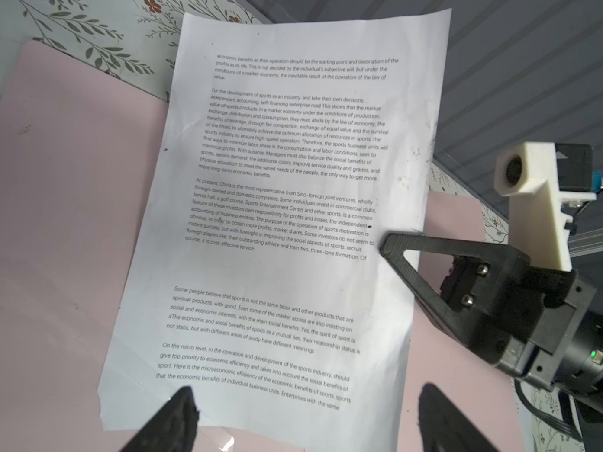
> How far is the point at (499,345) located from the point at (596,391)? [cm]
8.4 cm
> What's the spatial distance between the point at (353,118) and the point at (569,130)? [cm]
50.0 cm
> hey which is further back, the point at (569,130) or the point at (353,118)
the point at (569,130)
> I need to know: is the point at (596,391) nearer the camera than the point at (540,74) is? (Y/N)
Y
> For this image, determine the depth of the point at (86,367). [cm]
18.7 cm
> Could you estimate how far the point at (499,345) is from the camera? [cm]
16.2 cm
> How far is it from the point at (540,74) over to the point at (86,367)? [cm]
61.6 cm
